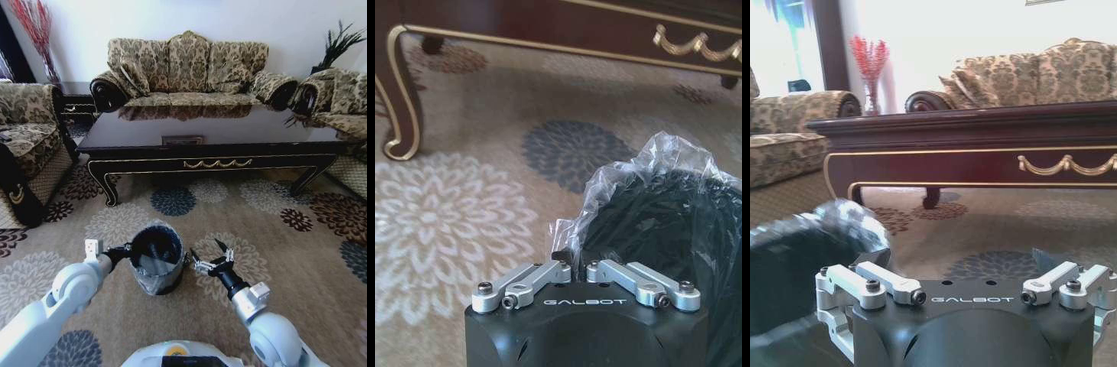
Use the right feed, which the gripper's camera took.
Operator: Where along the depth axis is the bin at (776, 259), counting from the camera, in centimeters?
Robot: 39.9 centimeters
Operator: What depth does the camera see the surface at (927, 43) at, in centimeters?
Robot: 277.2 centimeters
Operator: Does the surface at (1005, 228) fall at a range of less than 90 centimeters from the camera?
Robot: no
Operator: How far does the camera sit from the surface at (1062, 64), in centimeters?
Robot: 220.2 centimeters
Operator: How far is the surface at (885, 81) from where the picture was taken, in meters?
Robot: 2.988 meters
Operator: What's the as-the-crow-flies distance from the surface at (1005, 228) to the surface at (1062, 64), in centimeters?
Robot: 157.2 centimeters
